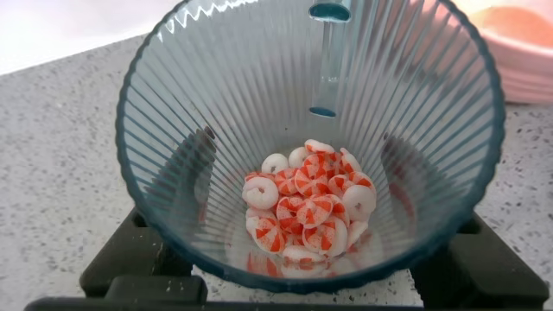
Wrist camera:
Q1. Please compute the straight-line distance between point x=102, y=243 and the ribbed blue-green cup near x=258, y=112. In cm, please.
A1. 14.7 cm

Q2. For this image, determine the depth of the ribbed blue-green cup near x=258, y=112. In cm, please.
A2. 14.4 cm

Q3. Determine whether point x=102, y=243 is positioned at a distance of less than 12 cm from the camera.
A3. No

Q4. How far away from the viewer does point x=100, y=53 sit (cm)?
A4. 27.6 cm

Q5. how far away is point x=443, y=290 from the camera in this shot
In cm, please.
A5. 7.5 cm

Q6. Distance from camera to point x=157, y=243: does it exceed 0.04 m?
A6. Yes

